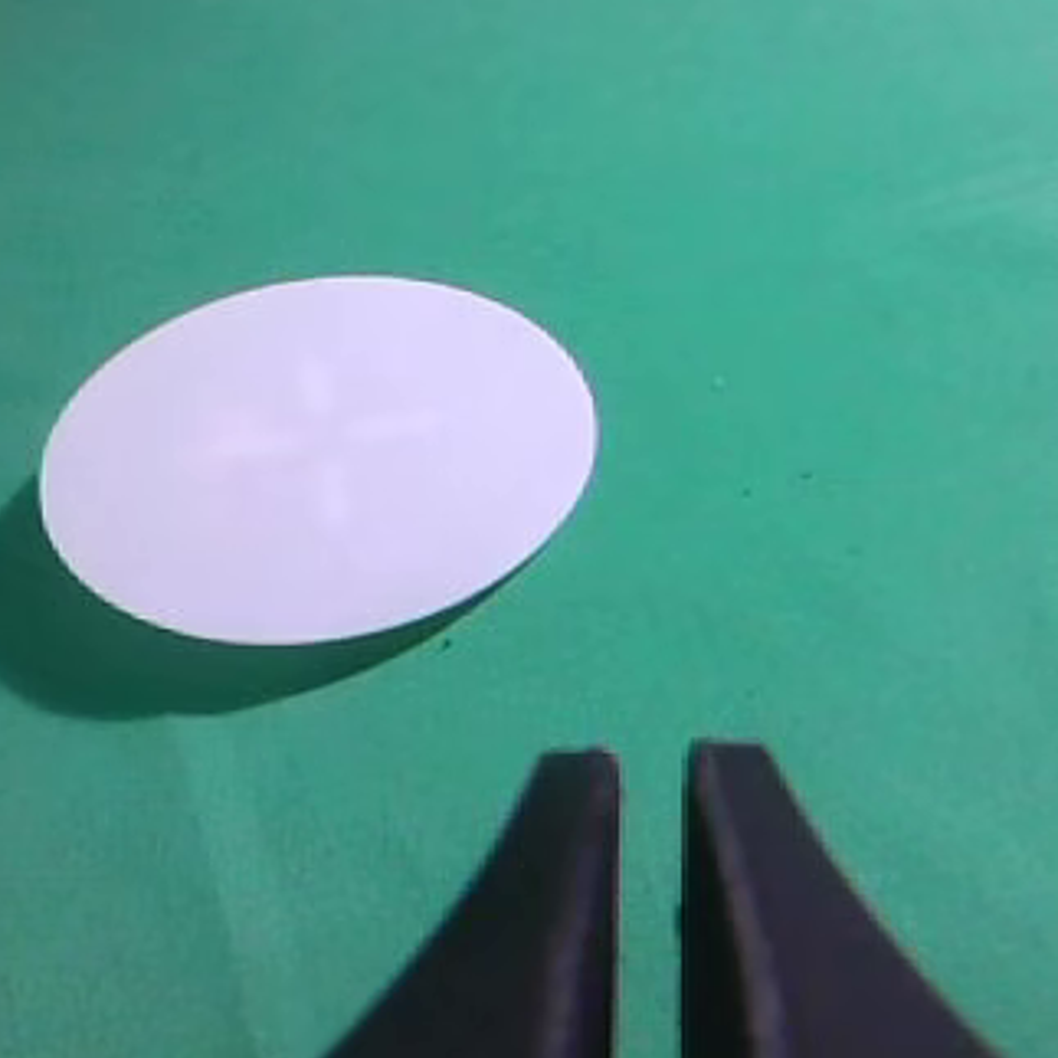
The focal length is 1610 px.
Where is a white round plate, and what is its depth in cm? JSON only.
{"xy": [319, 460], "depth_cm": 35.0}
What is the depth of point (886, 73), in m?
0.450
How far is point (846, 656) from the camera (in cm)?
29.3
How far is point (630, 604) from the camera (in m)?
0.311
